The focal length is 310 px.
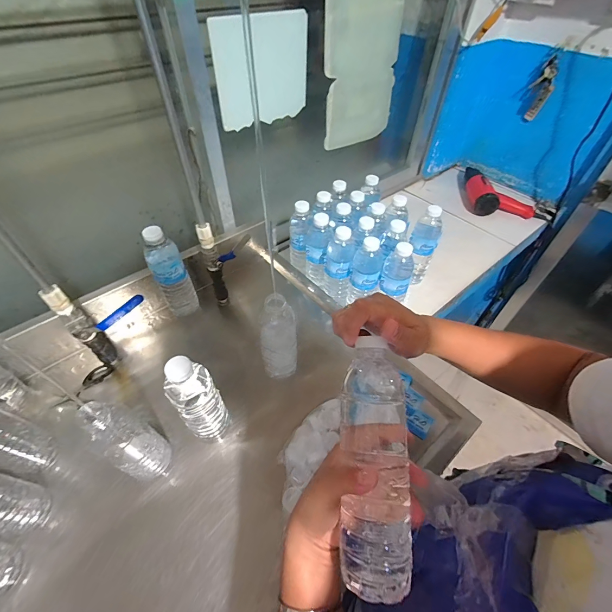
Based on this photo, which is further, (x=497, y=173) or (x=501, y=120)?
(x=497, y=173)

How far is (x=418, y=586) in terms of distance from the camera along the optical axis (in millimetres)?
262

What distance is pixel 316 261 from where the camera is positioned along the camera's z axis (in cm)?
70.9

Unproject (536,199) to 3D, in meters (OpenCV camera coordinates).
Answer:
(0.787, -0.364, 1.068)

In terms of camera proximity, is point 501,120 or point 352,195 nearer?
point 352,195

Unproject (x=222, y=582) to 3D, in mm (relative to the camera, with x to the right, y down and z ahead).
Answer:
(-111, 369, 416)

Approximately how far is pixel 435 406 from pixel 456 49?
942 millimetres

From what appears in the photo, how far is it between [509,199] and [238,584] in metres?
1.186

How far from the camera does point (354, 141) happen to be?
84.9cm

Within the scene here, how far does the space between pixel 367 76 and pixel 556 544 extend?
897mm

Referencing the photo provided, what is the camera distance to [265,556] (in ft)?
1.470

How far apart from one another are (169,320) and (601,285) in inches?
87.20

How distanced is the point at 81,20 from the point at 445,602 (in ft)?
3.188

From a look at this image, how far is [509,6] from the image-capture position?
0.853 metres

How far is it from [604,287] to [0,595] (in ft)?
8.170

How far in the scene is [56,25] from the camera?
1.836 feet

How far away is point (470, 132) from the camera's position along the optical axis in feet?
3.462

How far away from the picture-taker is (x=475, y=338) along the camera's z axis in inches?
14.51

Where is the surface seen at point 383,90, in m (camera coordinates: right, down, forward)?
(0.198, -0.550, 0.799)

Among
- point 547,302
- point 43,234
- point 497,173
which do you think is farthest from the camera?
point 547,302

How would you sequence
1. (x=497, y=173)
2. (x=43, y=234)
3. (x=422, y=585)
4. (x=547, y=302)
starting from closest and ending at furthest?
1. (x=422, y=585)
2. (x=43, y=234)
3. (x=497, y=173)
4. (x=547, y=302)

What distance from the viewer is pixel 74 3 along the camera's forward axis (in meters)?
0.556

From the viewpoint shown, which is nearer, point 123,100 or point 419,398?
point 419,398
